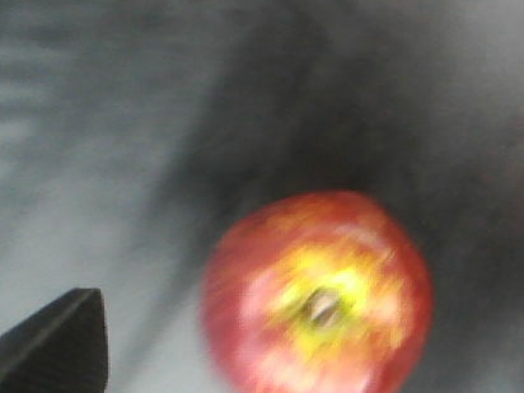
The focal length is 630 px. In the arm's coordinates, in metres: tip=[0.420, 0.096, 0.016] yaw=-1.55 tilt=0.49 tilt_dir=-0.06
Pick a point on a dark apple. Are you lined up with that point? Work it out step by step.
Dark apple: at (317, 304)
Going straight down, the gripper lands at: (326, 310)
Offset right in the picture ≈ -0.002 m
Offset up in the picture ≈ 0.001 m
Picture right, in the arm's axes = (cos(yaw), sin(yaw)) = (cos(-1.55), sin(-1.55)) = (0.021, -1.000)
Picture up, in the arm's axes = (-sin(yaw), cos(yaw)) = (1.000, 0.021)
Move = offset right × picture right + offset up × picture up = -0.002 × (0.021, -1.000) + 0.001 × (1.000, 0.021) = (0.001, 0.002) m
New position = tip + move = (0.420, 0.096) + (0.001, 0.002) = (0.421, 0.098) m
Length of the move = √(0.001² + 0.002²) = 0.002 m
Lined up (within 0.02 m)? 0.002 < 0.02, so yes
